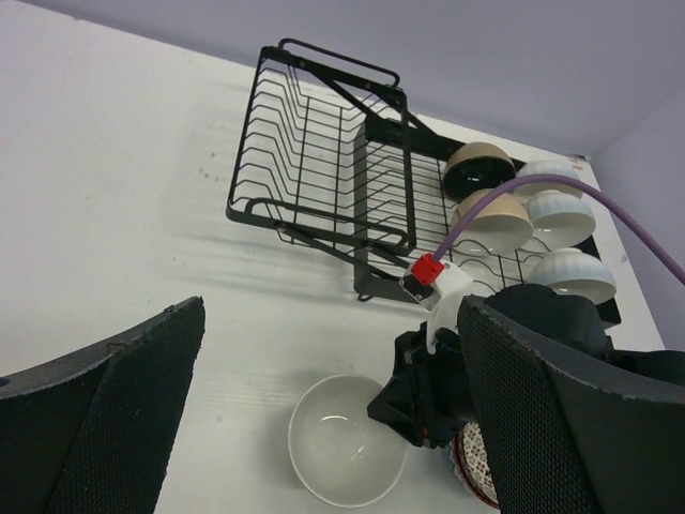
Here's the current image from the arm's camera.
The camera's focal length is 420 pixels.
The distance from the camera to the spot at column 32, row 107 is 52.1 cm.
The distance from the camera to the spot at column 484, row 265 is 66.1 cm.
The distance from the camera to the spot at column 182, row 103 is 60.9 cm.
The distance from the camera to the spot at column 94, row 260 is 46.2 cm.
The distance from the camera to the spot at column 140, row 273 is 47.4 cm.
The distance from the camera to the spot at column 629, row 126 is 86.5 cm.
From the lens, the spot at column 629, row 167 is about 87.0 cm away.
